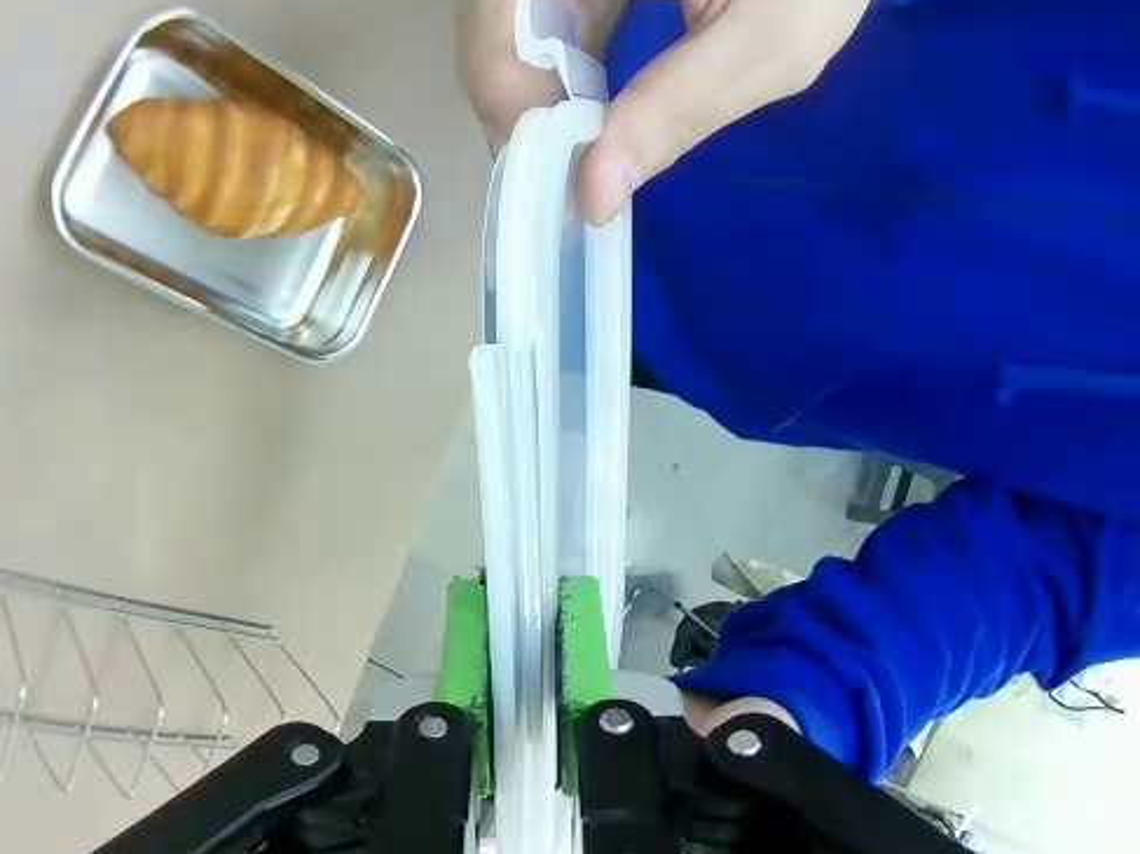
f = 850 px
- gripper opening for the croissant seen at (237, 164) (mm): 71
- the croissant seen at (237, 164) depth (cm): 41.6
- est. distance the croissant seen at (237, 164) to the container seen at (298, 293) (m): 0.097
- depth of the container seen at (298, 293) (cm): 49.0
